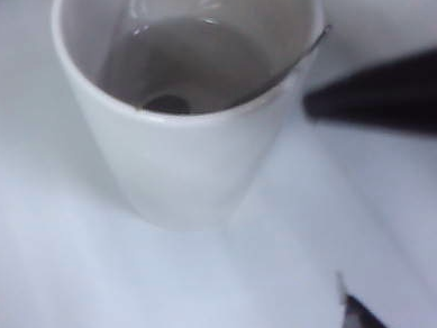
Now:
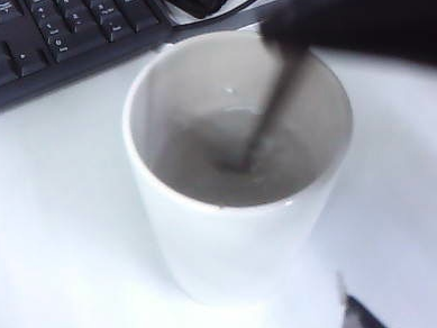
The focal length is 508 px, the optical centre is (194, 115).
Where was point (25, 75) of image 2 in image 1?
out of view
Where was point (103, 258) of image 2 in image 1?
[54, 167]
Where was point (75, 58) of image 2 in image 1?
out of view
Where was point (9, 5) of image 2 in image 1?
out of view
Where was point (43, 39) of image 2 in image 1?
out of view
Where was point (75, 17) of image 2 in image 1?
out of view
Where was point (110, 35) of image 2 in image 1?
out of view
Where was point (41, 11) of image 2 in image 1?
out of view
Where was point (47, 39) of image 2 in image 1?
out of view
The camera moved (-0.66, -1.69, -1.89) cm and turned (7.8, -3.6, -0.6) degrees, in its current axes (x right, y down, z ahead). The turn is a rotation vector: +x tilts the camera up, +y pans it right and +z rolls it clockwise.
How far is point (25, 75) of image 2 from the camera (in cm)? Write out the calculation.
Same point in image 1: out of view, so can't triangulate
Depth by eye ~ 33.5 cm
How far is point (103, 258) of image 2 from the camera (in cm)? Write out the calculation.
Same point in image 1: (54, 167)
Lens distortion: small
With the camera's turn undone = (54, 167) rotated by (-7.8, 3.6, 0.6) degrees = (84, 236)
Shift in y = 236 - 258 = -22 px
Pixels from centre = 236 - 115 = 121 px
Depth = (focal length * move down - pixels from centre * move ahead) / shift = (508 * (-1.69) - 121 * (-1.89)) / (-22) = (-858.52 - (-228.69)) / (-22) = -629.83 / (-22) = 28.6 cm
